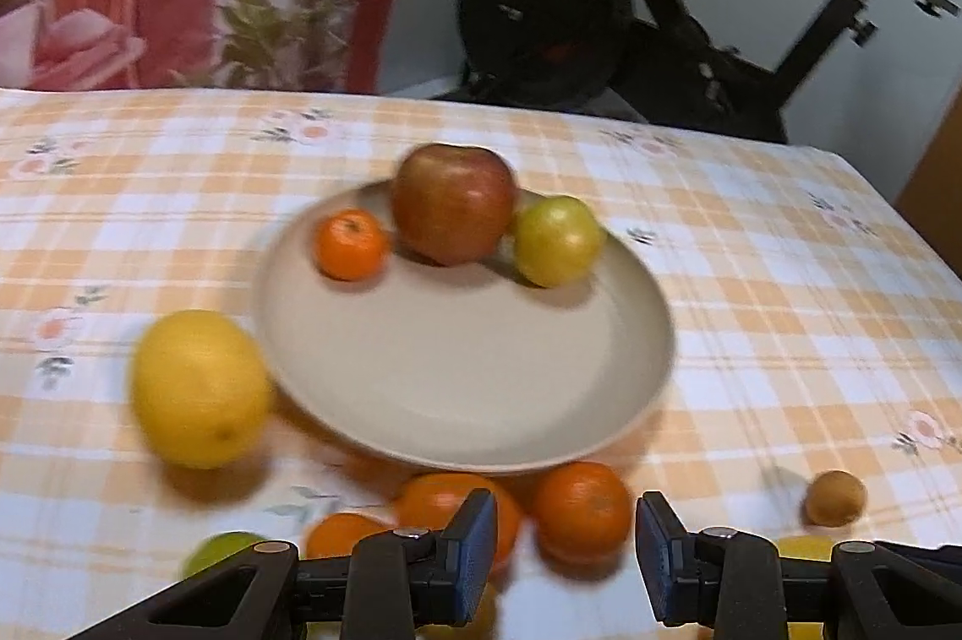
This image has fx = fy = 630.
gripper aperture needed for the red apple?
A: 3.2 cm B: 6.1 cm C: 1.7 cm
B
Distance, the red apple located at column 450, row 193 to the exercise bike located at column 549, row 29?
A: 177.6 cm B: 117.3 cm
B
I want to know how far the beige plate located at column 450, row 368 is from the yellow lemon located at column 202, row 395.
A: 5.8 cm B: 11.6 cm
B
Which is nearer in depth, the yellow lemon located at column 202, row 395 or the red apple?
A: the yellow lemon B: the red apple
A
narrower than 3.3 cm, the yellow-green fruit located at column 559, row 235?
A: No B: Yes
A
Depth check: which is nearer the camera, the exercise bike or the yellow-green fruit located at column 559, row 235?
A: the exercise bike B: the yellow-green fruit
B
